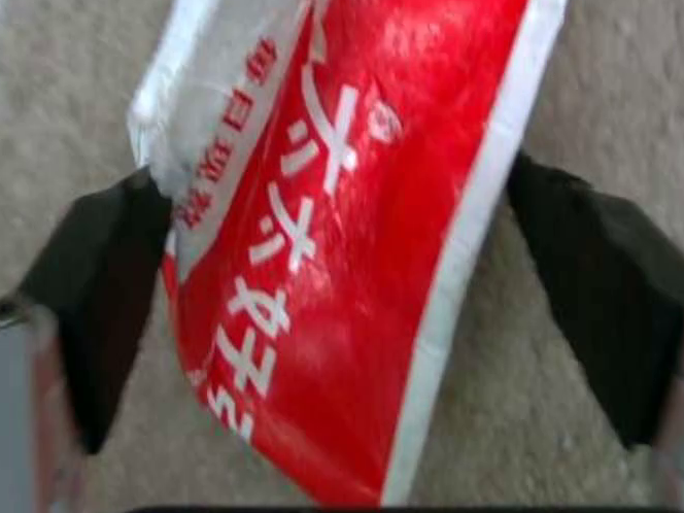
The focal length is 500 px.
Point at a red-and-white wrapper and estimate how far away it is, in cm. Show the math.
Position in the image: (338, 202)
Endpoints: (238, 79), (509, 167)
Span in pixels = √((509 - 238)² + (167 - 79)²) = 285 px
Actual span ≈ 6.6 cm
Distance from the camera = focal length × actual span / span in pixels = 500 × 6.6 / 285 = 11.6 cm
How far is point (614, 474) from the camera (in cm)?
11.9
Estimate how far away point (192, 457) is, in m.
0.14
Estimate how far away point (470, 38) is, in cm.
11.5
